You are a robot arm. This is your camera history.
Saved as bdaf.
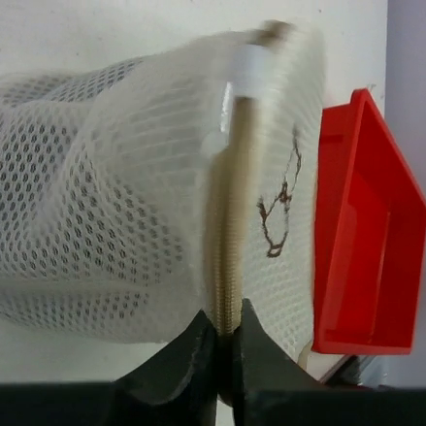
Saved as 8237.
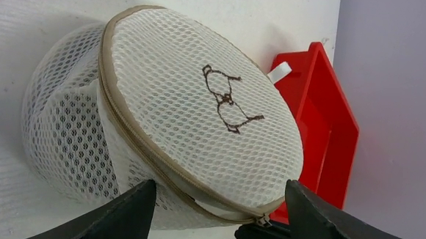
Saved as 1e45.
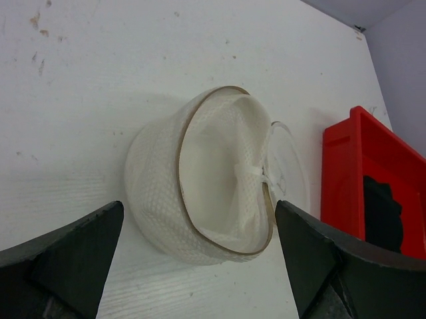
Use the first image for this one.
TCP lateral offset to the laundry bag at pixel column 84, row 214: left by 0.056 metres
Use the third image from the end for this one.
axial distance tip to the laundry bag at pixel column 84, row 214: 0.020 metres
